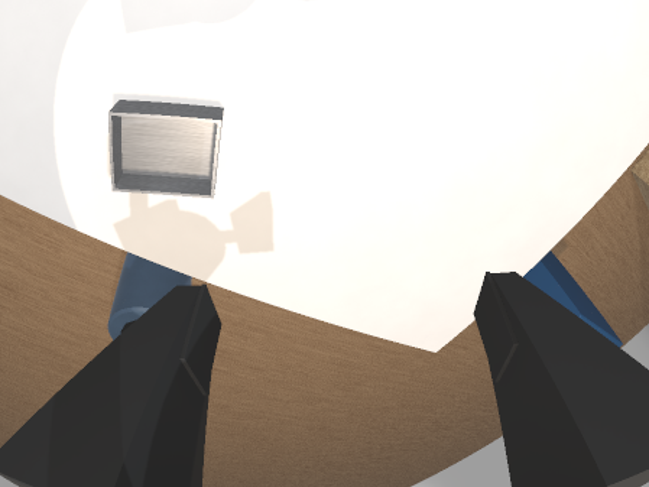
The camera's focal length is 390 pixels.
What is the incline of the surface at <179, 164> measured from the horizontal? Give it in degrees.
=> 0
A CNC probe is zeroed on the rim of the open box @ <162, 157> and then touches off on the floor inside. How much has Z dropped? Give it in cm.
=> 2.3
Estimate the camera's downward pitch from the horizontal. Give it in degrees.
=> 49
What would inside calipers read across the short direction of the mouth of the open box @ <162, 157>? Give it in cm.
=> 5.8
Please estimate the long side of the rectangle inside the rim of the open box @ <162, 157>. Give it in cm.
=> 7.6
